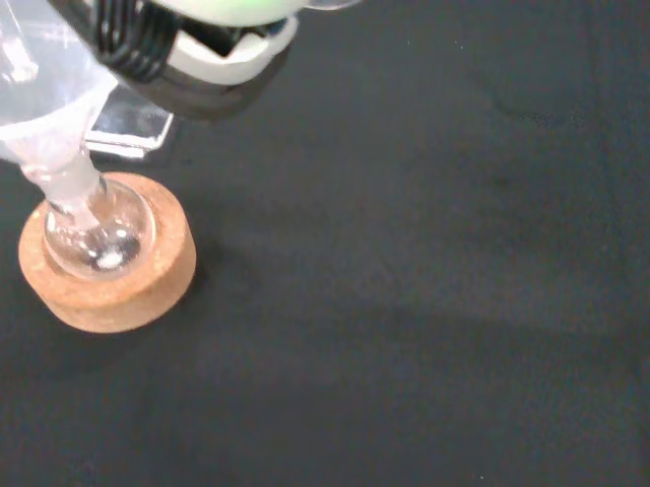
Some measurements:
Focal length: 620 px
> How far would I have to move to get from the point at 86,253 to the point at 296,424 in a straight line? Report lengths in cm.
roughly 12.8 centimetres
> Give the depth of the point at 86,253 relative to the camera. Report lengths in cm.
roughly 29.7 centimetres
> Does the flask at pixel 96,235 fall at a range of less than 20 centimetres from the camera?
no
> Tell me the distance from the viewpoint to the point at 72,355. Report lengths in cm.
roughly 30.7 centimetres
